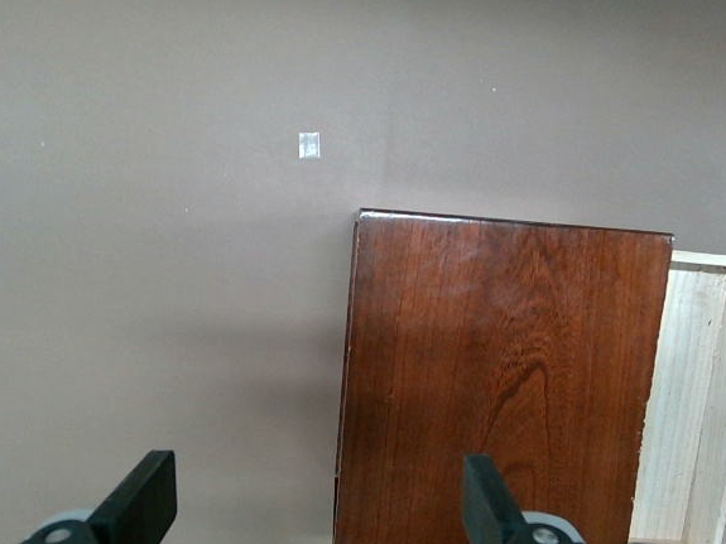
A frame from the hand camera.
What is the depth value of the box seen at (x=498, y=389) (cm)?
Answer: Around 40.6 cm.
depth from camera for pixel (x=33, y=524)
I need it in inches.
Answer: Around 24.2 in.
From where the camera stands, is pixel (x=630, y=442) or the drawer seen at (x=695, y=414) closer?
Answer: Pixel (x=630, y=442).
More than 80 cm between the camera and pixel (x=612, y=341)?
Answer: No.
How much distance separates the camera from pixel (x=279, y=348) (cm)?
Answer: Around 60.7 cm.
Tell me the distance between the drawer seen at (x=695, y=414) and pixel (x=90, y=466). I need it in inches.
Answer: Around 28.1 in.
